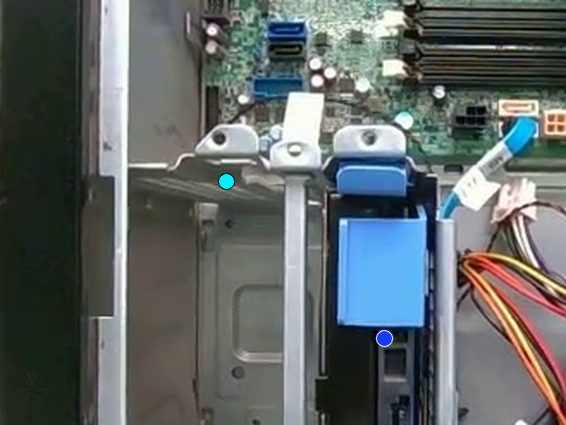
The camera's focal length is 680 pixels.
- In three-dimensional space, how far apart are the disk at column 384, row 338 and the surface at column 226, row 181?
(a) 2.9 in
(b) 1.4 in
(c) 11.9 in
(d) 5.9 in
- (a)
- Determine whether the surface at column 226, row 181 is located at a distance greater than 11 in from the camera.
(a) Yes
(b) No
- (b)
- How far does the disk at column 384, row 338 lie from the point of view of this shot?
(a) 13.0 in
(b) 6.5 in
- (b)
